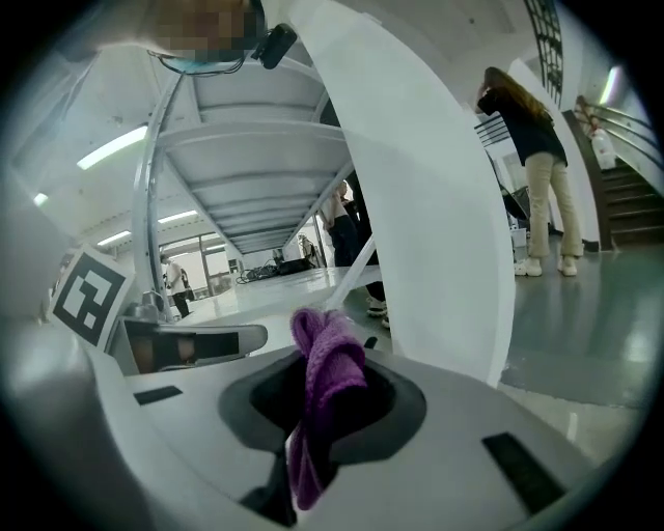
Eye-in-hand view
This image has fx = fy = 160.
Please tell me the depth of the spot at 409,344 as seen from the camera. No need to be exact. Reply in plain English.
Close to 284 mm.
how far away is the spot at 416,142 from the camera in this shot
No need to be exact. Reply in plain English.
177 mm from the camera.
What's the depth of the spot at 384,211 in this frame? No need to be exact. Reply in plain English.
The camera is 271 mm from the spot at 384,211.
Distance from the spot at 326,140 to the spot at 416,142? No need to be exact. Reply in plain English.
The distance is about 307 mm.
The spot at 239,191 — depth? No need to be exact. Reply in plain English.
About 529 mm.
Tell me which of the spot at 238,248 and the spot at 326,140 is more distant from the lens. Reply in plain English.
The spot at 238,248, by depth.
depth of the spot at 441,324
No need to be exact. Reply in plain English.
The depth is 213 mm.
